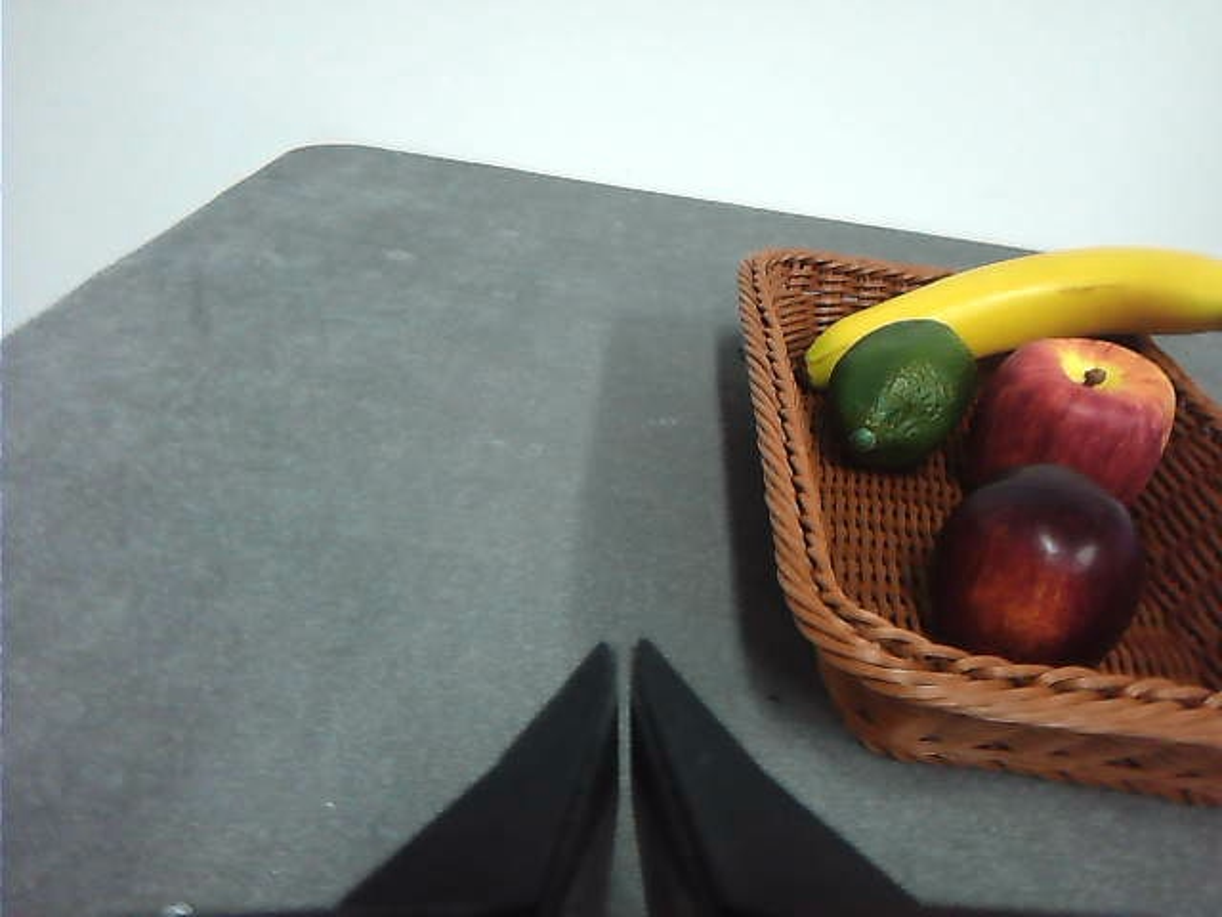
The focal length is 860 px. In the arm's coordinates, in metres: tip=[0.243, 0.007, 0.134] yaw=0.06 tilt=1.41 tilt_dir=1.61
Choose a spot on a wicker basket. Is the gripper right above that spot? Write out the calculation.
Wicker basket: at (793, 516)
Where the gripper would land: below the picture
Gap right in the picture ≈ 0.054 m
Gap up in the picture ≈ 0.118 m
Picture right, in the arm's axes = (cos(yaw), sin(yaw)) = (cos(0.06), sin(0.06)) = (0.998, 0.060)
Picture up, in the arm's axes = (-sin(yaw), cos(yaw)) = (-0.060, 0.998)
Move = gap right × picture right + gap up × picture up = 0.054 × (0.998, 0.060) + 0.118 × (-0.060, 0.998) = (0.047, 0.121) m
Goal = tip + move = (0.243, 0.007) + (0.047, 0.121) = (0.290, 0.128) m
Distance to move = √(0.047² + 0.121²) = 0.130 m
Lined up (within 0.02 m)? 0.130 ≥ 0.02, so no
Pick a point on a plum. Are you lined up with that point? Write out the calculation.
Plum: at (1037, 566)
Where the gripper would land: below the picture
Gap right in the picture ≈ 0.127 m
Gap up in the picture ≈ 0.115 m
Picture right, in the arm's axes = (cos(yaw), sin(yaw)) = (cos(0.06), sin(0.06)) = (0.998, 0.060)
Picture up, in the arm's axes = (-sin(yaw), cos(yaw)) = (-0.060, 0.998)
Move = gap right × picture right + gap up × picture up = 0.127 × (0.998, 0.060) + 0.115 × (-0.060, 0.998) = (0.120, 0.122) m
Goal = tip + move = (0.243, 0.007) + (0.120, 0.122) = (0.363, 0.129) m
Distance to move = √(0.120² + 0.122²) = 0.171 m
Lined up (within 0.02 m)? 0.171 ≥ 0.02, so no
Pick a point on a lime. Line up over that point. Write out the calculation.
Lime: at (902, 388)
Where the gripper would land: below the picture
Gap right in the picture ≈ 0.116 m
Gap up in the picture ≈ 0.222 m
Picture right, in the arm's axes = (cos(yaw), sin(yaw)) = (cos(0.06), sin(0.06)) = (0.998, 0.060)
Picture up, in the arm's axes = (-sin(yaw), cos(yaw)) = (-0.060, 0.998)
Move = gap right × picture right + gap up × picture up = 0.116 × (0.998, 0.060) + 0.222 × (-0.060, 0.998) = (0.102, 0.229) m
Goal = tip + move = (0.243, 0.007) + (0.102, 0.229) = (0.345, 0.236) m
Distance to move = √(0.102² + 0.229²) = 0.251 m
Lined up before the move (within 0.02 m)? 0.251 ≥ 0.02, so no
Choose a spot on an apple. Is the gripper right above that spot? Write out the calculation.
Apple: at (1075, 411)
Where the gripper would land: below the picture
Gap right in the picture ≈ 0.168 m
Gap up in the picture ≈ 0.192 m
Picture right, in the arm's axes = (cos(yaw), sin(yaw)) = (cos(0.06), sin(0.06)) = (0.998, 0.060)
Picture up, in the arm's axes = (-sin(yaw), cos(yaw)) = (-0.060, 0.998)
Move = gap right × picture right + gap up × picture up = 0.168 × (0.998, 0.060) + 0.192 × (-0.060, 0.998) = (0.156, 0.202) m
Goal = tip + move = (0.243, 0.007) + (0.156, 0.202) = (0.399, 0.209) m
Distance to move = √(0.156² + 0.202²) = 0.255 m
Lined up (within 0.02 m)? 0.255 ≥ 0.02, so no
